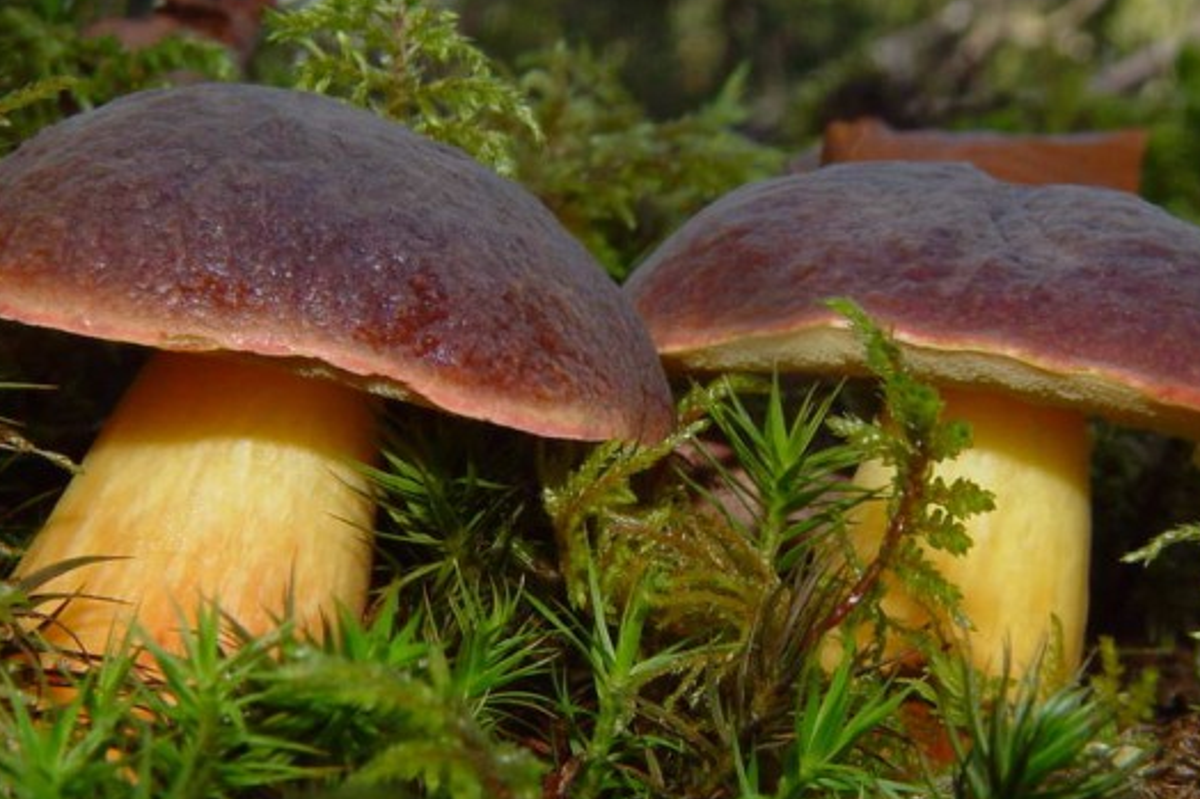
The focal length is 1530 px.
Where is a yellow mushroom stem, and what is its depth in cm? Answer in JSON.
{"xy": [211, 504], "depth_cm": 14.0}
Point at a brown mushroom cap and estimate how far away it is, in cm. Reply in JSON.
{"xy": [1031, 314], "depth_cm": 14.1}
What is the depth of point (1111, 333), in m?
0.140
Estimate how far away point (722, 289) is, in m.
0.155
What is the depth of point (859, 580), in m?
0.148
